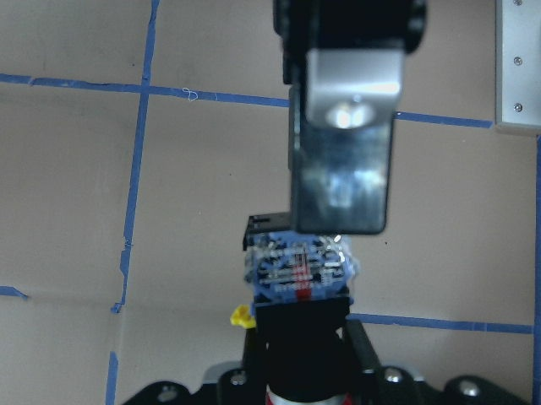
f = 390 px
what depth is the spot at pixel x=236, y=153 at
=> 46.2 cm.
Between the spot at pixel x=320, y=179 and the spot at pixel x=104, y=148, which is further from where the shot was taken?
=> The spot at pixel x=104, y=148.
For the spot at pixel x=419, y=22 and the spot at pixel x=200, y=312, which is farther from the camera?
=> The spot at pixel x=200, y=312.
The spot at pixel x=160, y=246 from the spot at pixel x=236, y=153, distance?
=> 13.9 cm.
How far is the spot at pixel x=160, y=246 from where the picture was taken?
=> 44.5 cm.
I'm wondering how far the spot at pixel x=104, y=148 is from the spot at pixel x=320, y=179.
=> 42.0 cm.
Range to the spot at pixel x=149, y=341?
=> 43.3 cm.
